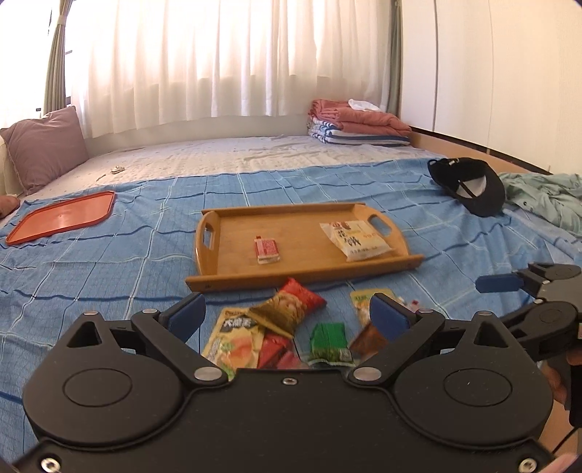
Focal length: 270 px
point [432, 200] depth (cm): 72
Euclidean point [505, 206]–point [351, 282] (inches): 24
